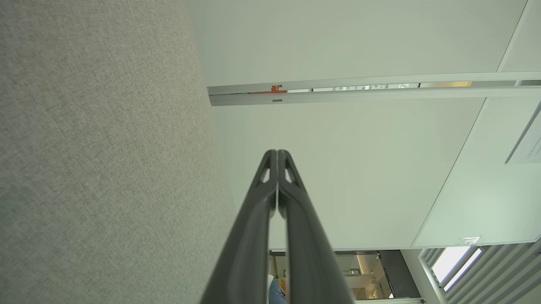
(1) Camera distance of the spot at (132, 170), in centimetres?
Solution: About 19.0 cm.
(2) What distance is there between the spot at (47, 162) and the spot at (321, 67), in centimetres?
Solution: Straight line: 68.7 cm.
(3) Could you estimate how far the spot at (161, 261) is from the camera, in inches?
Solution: 9.0 in.
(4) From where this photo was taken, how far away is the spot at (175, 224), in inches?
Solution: Maybe 10.1 in.
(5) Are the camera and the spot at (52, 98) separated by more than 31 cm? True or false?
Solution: False
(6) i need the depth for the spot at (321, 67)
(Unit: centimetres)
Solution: I'd say 67.5 cm.
